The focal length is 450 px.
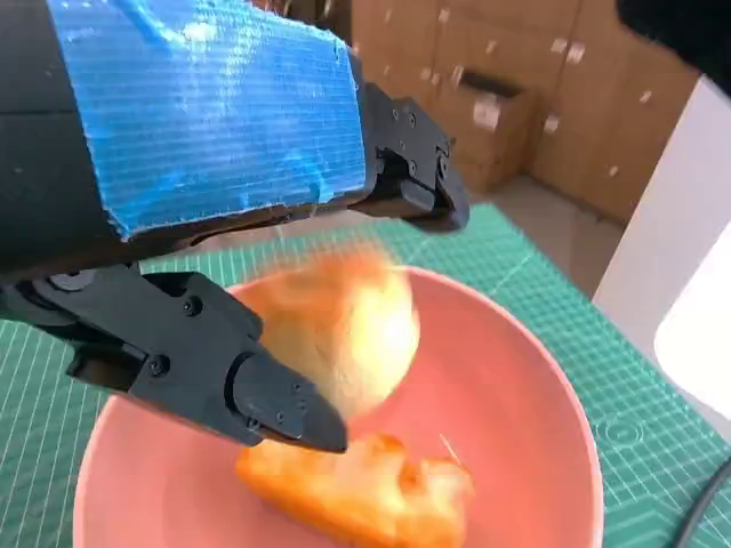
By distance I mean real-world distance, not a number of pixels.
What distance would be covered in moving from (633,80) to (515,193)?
1.796ft

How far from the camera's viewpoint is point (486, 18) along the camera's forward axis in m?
1.758

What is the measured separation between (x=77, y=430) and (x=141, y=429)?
124 millimetres

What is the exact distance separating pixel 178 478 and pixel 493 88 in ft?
6.065

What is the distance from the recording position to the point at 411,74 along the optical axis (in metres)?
2.202

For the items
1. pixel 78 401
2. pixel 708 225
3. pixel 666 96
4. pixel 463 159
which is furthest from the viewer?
pixel 463 159

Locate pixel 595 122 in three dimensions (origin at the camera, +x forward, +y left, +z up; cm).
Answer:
(156.8, -81.8, 54.5)

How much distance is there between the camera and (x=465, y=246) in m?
0.429

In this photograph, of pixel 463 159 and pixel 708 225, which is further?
pixel 463 159

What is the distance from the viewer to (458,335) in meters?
0.254

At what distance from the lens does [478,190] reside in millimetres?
1839

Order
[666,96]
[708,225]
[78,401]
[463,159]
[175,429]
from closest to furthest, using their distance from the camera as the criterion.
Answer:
[175,429] → [78,401] → [708,225] → [666,96] → [463,159]

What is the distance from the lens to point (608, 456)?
0.270 m

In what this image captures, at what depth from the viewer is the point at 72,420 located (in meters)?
0.283

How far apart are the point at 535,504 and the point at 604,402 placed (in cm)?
13.8

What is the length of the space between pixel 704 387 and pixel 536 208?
3.216ft

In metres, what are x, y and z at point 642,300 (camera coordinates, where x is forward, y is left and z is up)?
(0.938, -0.588, -0.050)

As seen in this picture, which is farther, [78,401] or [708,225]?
[708,225]

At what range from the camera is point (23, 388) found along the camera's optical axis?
0.987ft

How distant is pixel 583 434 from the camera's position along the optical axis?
0.179m

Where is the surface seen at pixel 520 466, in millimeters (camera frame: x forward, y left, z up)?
(213, -75, -91)

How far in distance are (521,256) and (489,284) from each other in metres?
0.054

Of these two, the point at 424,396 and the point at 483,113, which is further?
the point at 483,113
